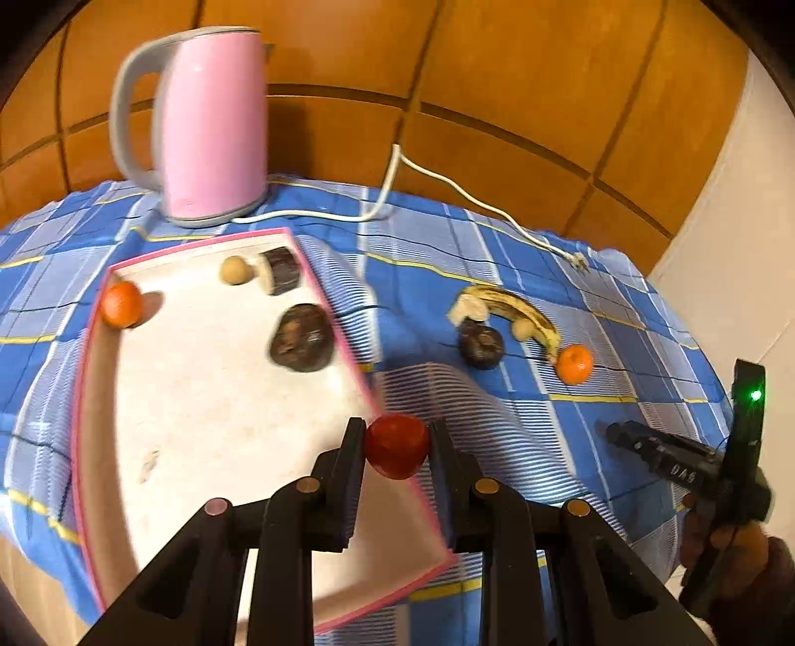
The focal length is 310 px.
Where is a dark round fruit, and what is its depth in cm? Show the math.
Location: (481, 346)
Edge pixels: (458, 337), (503, 356)
Size in pixels = √((503 − 458)² + (356 − 337)²) = 49 px
Physical size ≈ 4.1 cm
Depth = focal length × physical size / size in pixels = 310 × 4.1 / 49 = 25.9 cm
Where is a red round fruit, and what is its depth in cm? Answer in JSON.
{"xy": [396, 440], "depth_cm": 10.9}
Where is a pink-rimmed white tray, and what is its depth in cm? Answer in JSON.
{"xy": [186, 413], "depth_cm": 16.0}
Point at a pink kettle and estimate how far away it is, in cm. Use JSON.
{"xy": [208, 124], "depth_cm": 20.6}
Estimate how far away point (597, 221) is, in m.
0.525
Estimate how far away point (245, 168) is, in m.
0.277
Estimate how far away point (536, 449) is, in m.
0.180
